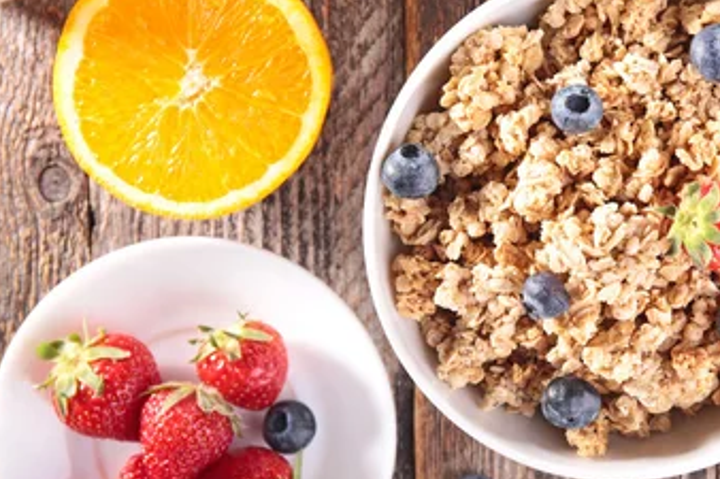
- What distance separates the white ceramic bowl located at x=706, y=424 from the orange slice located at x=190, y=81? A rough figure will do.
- Best guess: 18 cm.
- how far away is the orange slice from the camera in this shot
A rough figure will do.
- Estimated at 58 cm.
